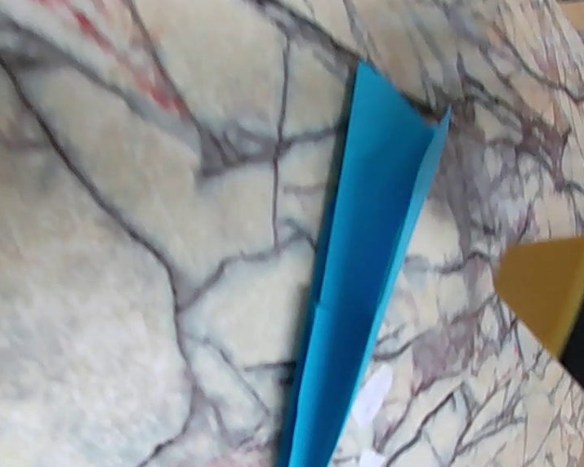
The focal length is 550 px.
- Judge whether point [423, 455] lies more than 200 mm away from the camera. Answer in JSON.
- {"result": true}
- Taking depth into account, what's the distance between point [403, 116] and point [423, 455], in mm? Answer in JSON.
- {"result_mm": 172}
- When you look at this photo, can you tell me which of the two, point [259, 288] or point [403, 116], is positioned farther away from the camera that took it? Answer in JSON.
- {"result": "point [403, 116]"}
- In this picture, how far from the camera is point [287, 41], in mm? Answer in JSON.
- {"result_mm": 196}
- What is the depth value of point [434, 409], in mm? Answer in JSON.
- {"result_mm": 272}
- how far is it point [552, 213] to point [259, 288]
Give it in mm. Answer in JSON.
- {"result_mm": 346}
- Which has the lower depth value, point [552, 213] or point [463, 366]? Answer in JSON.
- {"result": "point [463, 366]"}
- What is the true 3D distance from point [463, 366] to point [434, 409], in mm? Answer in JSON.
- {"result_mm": 37}
